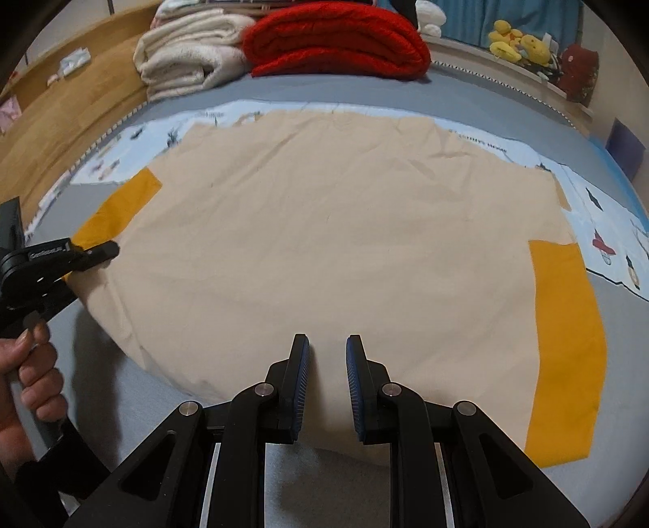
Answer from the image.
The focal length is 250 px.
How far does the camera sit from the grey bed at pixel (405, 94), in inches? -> 18.5 inches.
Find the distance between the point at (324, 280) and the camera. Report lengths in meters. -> 0.162 meters.
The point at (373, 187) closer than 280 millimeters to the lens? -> Yes.
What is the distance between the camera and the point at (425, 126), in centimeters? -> 23.8 centimeters.
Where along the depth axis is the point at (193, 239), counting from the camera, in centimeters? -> 19.5 centimeters.
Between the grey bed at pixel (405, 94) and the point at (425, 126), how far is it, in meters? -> 0.363 meters.
